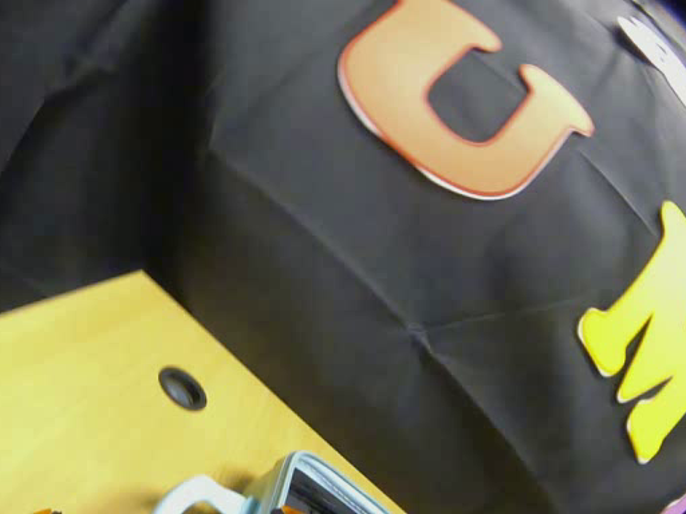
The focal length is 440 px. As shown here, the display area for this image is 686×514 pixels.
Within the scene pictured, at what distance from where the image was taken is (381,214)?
0.461 metres

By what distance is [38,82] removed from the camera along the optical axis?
325 millimetres

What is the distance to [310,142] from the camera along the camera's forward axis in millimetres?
449

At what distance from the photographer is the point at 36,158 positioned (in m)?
0.397

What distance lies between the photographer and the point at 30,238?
422 millimetres

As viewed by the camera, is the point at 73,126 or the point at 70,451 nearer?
the point at 70,451

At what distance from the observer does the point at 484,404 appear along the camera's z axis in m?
0.484

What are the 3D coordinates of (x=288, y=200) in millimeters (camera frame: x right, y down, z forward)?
(-55, -69, 450)

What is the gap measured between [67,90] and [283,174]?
0.264 m

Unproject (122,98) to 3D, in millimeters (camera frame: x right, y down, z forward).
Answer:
(-226, -220, 412)

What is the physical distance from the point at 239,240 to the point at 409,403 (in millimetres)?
290

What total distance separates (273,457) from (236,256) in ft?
0.789

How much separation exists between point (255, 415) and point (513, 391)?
32.5cm

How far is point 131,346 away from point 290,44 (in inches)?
15.91

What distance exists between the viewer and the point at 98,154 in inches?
16.59

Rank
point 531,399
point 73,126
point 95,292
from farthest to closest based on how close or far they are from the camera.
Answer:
point 531,399
point 73,126
point 95,292

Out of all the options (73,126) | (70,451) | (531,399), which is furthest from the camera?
(531,399)

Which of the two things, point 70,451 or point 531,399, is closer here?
point 70,451

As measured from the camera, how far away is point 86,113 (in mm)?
402

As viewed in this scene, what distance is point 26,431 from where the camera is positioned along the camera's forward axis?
0.152 m

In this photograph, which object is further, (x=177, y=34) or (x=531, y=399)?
(x=531, y=399)

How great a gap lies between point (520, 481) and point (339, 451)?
284mm

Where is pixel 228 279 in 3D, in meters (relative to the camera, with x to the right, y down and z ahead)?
(-0.125, 0.027, 0.453)
